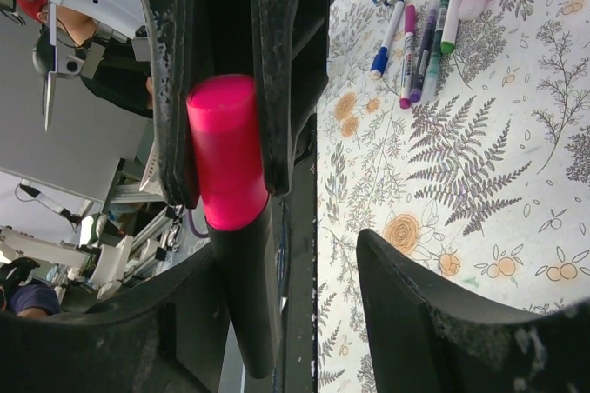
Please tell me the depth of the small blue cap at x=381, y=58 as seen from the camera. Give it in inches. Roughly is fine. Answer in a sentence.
From the lens, the small blue cap at x=381, y=58 is about 18 inches away.
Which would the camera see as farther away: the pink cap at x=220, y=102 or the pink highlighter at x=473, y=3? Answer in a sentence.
Between the pink highlighter at x=473, y=3 and the pink cap at x=220, y=102, the one that lies farther from the camera is the pink highlighter.
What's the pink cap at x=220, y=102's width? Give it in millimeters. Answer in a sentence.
Side to side, the width of the pink cap at x=220, y=102 is about 15 millimeters.
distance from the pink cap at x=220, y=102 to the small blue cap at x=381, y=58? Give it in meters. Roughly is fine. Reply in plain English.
Straight-line distance, the pink cap at x=220, y=102 to the small blue cap at x=381, y=58: 0.41 meters.
